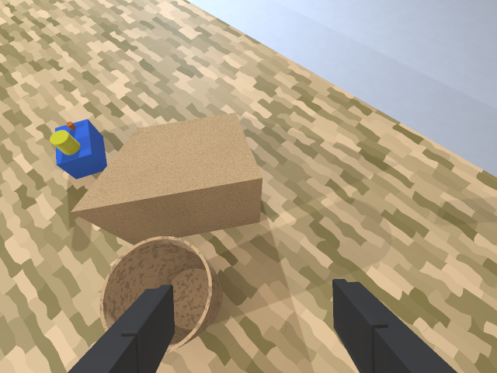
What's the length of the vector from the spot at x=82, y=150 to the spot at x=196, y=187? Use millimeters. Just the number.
202
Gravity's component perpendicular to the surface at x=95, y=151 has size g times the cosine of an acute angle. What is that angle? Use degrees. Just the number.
90
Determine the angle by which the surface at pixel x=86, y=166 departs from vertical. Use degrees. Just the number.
0
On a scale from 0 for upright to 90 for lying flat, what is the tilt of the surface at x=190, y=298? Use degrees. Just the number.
90
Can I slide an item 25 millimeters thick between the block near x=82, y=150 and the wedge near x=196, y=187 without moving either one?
Yes.
